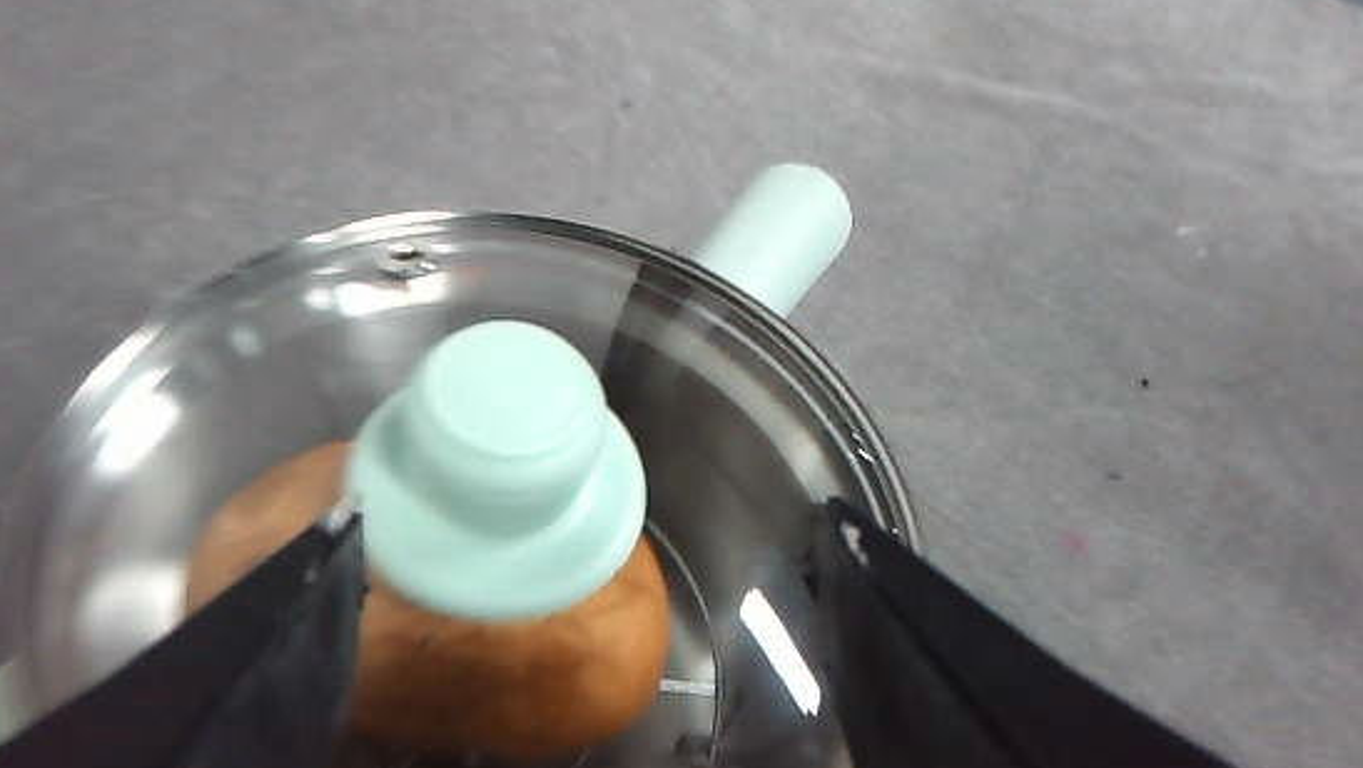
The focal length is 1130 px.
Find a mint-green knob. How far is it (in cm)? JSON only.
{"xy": [497, 472], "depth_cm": 16.9}
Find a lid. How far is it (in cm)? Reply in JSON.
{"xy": [267, 365], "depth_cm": 22.1}
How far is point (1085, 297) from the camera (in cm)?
47.4
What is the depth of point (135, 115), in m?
0.475
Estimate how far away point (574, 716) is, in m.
0.189
